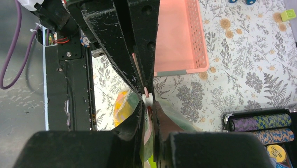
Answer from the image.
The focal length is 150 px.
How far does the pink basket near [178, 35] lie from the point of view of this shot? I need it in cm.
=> approximately 50.5 cm
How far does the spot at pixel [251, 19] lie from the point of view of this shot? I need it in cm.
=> approximately 53.3 cm
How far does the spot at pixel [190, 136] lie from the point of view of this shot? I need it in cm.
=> approximately 3.4 cm
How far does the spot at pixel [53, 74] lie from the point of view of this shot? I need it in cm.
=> approximately 46.0 cm
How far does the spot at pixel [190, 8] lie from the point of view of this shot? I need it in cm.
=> approximately 48.9 cm
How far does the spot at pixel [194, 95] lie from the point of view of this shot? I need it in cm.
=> approximately 47.9 cm
